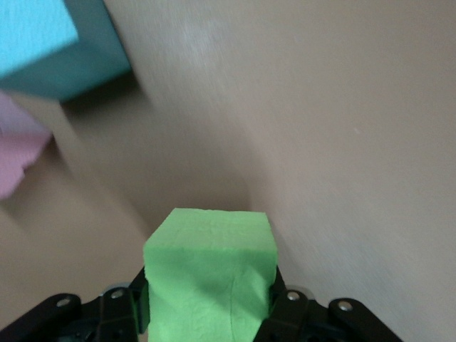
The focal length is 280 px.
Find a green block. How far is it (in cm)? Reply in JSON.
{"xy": [211, 259], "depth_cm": 11.9}
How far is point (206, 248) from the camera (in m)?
0.119
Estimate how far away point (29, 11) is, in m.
0.127
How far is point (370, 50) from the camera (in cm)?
17.7
